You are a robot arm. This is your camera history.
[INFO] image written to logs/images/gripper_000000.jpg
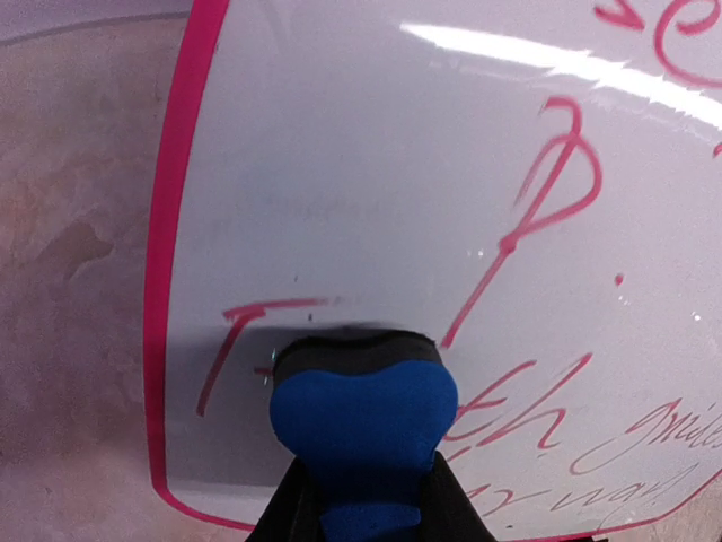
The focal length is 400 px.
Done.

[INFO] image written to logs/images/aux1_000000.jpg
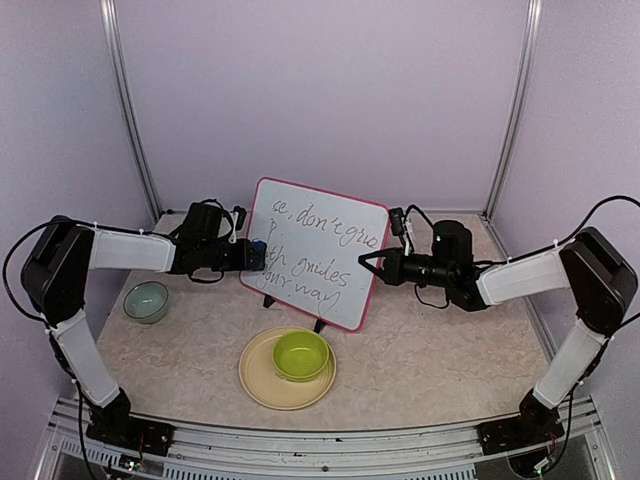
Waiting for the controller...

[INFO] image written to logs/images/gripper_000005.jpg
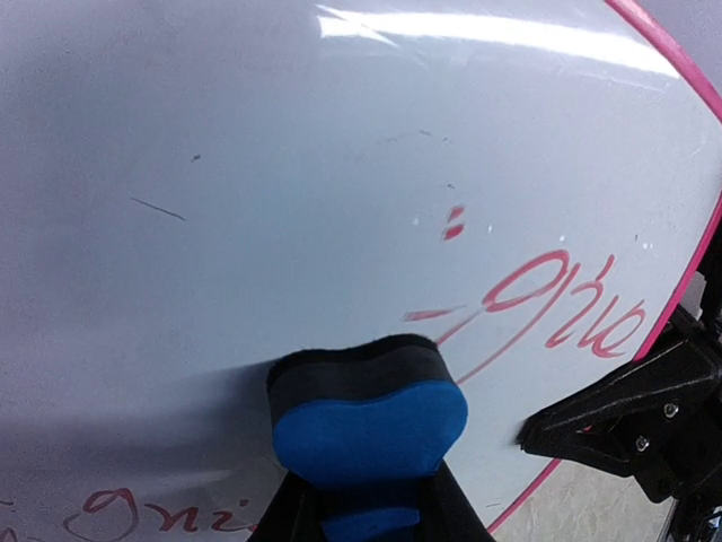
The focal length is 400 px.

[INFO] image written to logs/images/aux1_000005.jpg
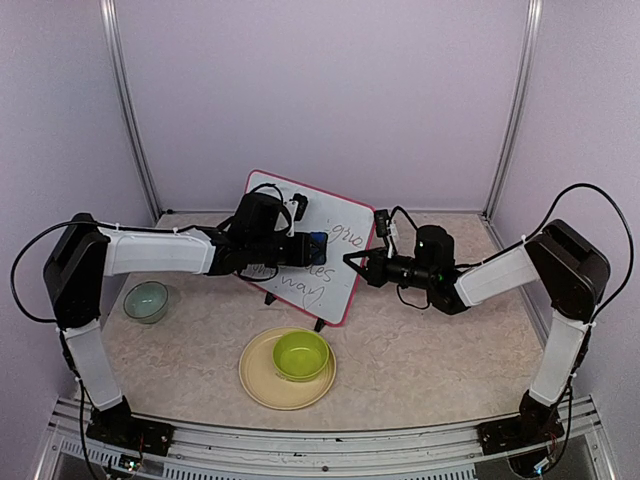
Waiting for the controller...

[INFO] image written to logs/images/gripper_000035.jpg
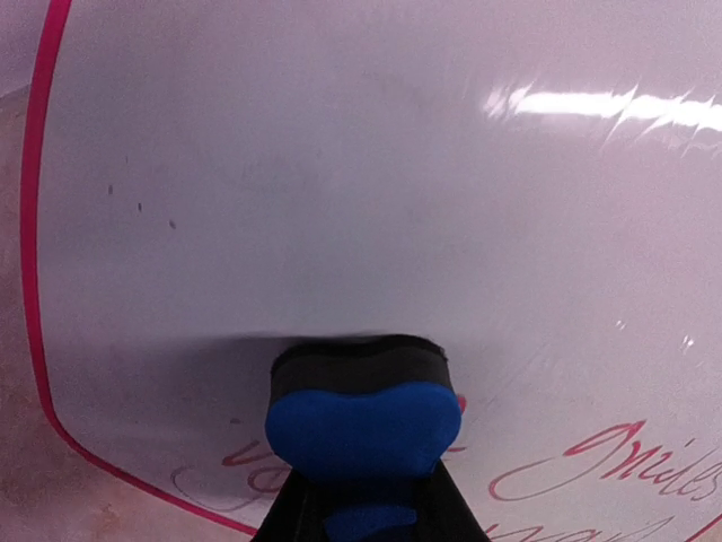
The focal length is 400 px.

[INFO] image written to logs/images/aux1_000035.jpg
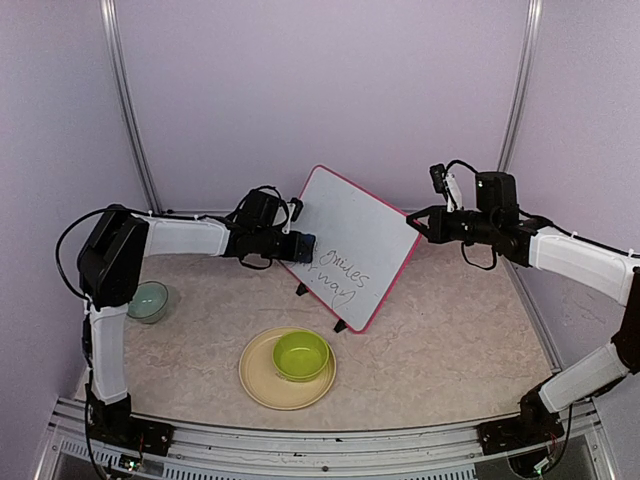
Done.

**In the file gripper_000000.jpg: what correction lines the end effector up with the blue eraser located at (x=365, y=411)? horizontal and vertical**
Left: 1 millimeter, up: 29 millimeters.

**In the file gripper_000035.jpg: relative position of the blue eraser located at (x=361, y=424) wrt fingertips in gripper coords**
Left: 1 millimeter, up: 30 millimeters, back: 11 millimeters.

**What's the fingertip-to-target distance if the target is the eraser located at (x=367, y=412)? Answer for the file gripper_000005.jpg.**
35 millimeters.

